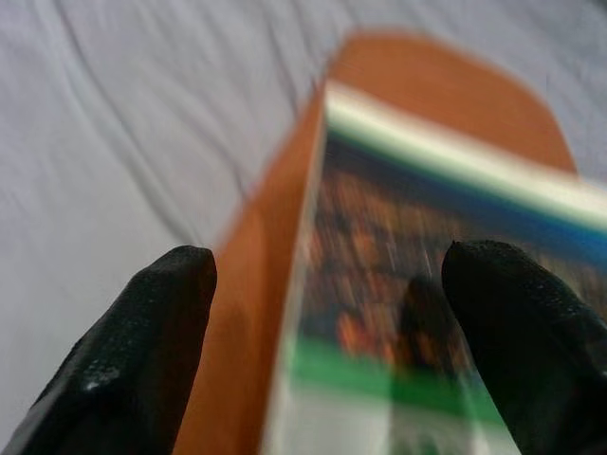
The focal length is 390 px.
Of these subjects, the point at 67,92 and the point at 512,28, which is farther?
the point at 512,28

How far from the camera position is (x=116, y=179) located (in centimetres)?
25.1

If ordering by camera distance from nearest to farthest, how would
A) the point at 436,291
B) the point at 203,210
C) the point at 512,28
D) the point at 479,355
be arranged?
the point at 479,355, the point at 436,291, the point at 203,210, the point at 512,28

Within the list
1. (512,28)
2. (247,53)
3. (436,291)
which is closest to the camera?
(436,291)

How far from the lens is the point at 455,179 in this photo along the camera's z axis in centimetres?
14.4

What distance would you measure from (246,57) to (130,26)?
0.340 feet

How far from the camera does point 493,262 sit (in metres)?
0.079

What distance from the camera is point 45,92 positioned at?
0.892ft

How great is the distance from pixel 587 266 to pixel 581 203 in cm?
3.0

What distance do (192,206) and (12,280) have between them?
0.105 metres

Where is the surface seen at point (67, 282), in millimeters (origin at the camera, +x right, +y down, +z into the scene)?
(-132, 31, 210)

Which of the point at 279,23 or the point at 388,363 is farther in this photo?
the point at 279,23

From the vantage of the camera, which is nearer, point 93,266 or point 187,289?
point 187,289

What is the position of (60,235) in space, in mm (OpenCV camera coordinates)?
(-144, 6, 222)

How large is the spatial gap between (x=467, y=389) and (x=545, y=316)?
1.65 inches

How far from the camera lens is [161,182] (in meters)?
0.259

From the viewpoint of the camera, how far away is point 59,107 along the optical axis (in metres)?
0.268

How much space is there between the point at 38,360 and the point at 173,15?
0.319 m

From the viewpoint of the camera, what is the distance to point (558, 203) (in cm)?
15.2

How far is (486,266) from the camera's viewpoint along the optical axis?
80 millimetres

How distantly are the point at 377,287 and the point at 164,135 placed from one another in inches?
9.06

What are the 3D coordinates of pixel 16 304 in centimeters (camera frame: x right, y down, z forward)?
(-15.1, 4.2, 19.8)

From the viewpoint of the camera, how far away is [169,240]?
23.8 centimetres
